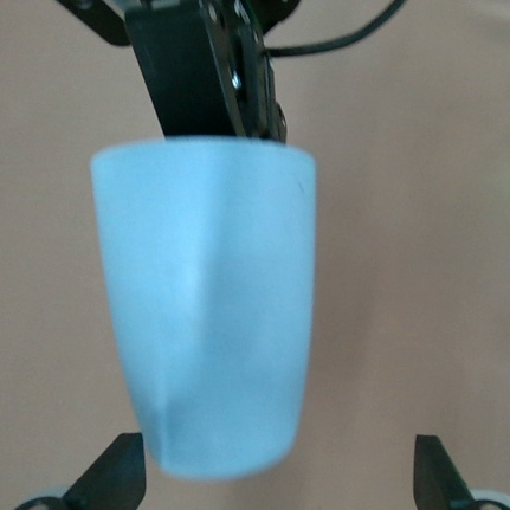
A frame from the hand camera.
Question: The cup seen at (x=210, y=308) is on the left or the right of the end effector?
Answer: left

